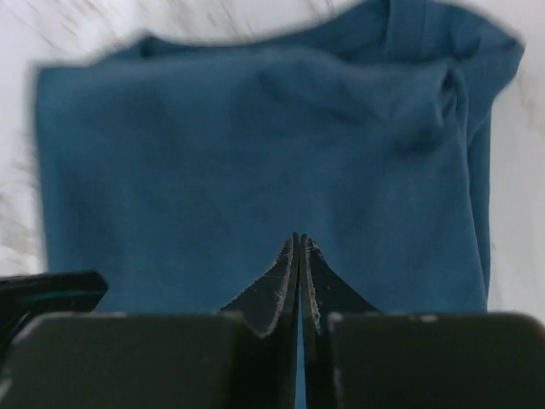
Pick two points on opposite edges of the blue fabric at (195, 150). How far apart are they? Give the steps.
Real span ≈ 24.9 cm
Endpoints: (38, 150), (488, 150)
Span in pixels = 488 - 38 = 450 px
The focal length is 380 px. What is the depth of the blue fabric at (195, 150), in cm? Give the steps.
Depth = focal length · real span / span in pixels = 380 · 24.9 / 450 = 21.0 cm
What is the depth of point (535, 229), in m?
0.20
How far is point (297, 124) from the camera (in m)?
0.19
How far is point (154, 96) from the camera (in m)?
0.19
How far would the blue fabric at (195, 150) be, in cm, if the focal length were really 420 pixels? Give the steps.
Depth = focal length · real span / span in pixels = 420 · 24.9 / 450 = 23.2 cm
